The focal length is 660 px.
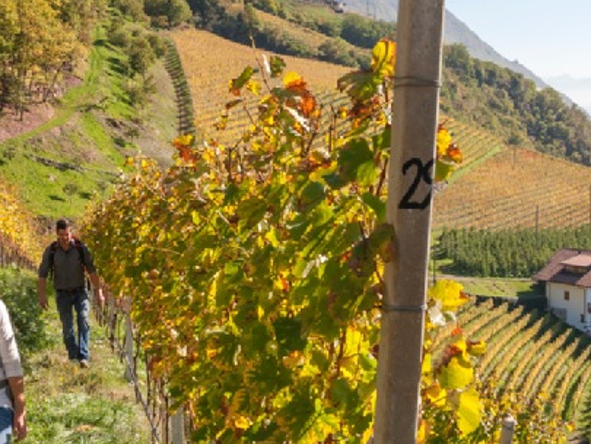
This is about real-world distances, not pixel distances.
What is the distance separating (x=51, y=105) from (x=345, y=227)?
48305 millimetres

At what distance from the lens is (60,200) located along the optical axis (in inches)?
1307

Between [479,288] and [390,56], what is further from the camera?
[479,288]

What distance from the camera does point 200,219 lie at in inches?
137

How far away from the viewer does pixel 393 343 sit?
127 centimetres

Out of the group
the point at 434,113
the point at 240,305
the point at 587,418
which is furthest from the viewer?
the point at 587,418

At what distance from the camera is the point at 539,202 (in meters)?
69.0

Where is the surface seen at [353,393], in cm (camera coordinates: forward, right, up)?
(169, 15, -45)

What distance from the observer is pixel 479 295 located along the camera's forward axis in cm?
4273

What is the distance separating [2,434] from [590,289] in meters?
44.7

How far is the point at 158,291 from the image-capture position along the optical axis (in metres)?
5.16

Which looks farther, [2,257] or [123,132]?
[123,132]

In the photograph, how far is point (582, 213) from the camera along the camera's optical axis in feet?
223

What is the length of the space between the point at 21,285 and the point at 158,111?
4864 centimetres

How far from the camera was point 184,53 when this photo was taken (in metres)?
78.5

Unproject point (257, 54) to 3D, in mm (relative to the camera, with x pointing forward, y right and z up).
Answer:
(2702, -146, 664)

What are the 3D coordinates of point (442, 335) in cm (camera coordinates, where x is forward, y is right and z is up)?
(184, 42, -32)

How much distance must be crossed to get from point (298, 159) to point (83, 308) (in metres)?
5.40

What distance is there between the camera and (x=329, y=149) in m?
2.24

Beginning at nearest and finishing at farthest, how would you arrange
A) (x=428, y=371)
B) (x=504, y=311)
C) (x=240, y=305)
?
(x=428, y=371)
(x=240, y=305)
(x=504, y=311)

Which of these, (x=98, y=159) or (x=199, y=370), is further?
(x=98, y=159)

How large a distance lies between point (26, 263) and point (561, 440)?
1596cm

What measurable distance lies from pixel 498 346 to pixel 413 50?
3618 cm
